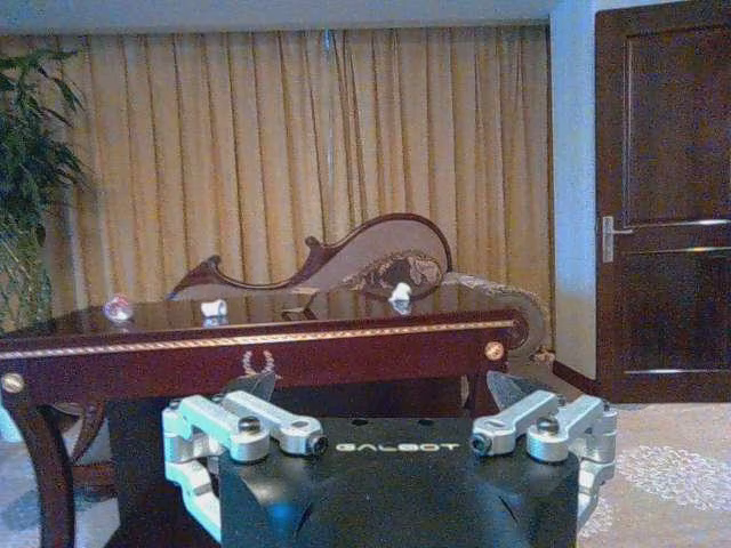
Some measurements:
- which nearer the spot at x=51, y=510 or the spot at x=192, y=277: the spot at x=51, y=510
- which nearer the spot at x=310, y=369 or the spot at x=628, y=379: the spot at x=310, y=369
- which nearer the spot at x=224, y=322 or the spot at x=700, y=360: the spot at x=224, y=322
